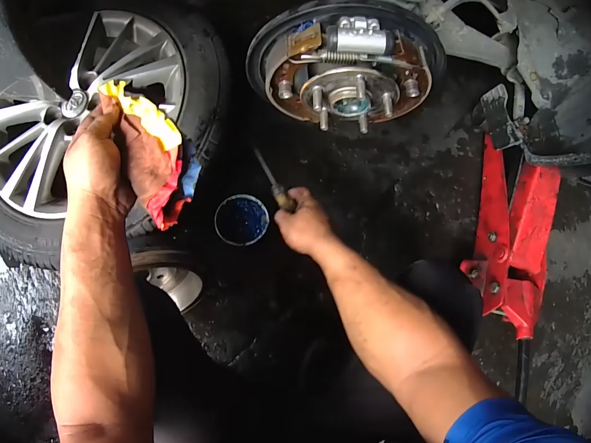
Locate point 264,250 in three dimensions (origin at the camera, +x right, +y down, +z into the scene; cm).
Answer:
(-6.6, 6.3, 73.4)

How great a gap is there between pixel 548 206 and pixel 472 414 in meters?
0.74

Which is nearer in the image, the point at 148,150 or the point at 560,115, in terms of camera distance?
the point at 148,150

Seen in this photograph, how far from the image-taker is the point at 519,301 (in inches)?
26.17

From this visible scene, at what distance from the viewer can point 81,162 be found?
267 millimetres

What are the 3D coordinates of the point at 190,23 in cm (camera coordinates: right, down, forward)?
(-19.4, -37.9, 54.3)

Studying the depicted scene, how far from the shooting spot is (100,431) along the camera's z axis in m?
0.21

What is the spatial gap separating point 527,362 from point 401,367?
1.777 feet

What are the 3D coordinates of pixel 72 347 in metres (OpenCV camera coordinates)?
(-0.194, 0.105, 0.233)

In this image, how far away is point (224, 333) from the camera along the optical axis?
2.300ft

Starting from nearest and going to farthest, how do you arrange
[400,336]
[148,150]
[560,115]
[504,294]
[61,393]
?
[61,393] → [148,150] → [400,336] → [560,115] → [504,294]

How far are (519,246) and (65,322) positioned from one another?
0.89 metres

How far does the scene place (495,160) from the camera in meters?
0.83

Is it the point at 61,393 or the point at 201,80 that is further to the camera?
the point at 201,80

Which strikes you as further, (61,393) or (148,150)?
(148,150)

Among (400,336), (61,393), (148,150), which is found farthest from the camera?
(400,336)

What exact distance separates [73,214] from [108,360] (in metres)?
0.14

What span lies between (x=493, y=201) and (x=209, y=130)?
0.71m

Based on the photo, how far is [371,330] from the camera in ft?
1.21

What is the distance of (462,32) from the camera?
532mm

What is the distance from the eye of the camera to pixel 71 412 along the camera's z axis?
0.21 metres

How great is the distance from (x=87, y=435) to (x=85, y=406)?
26 mm

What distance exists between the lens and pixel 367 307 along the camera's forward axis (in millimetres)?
386
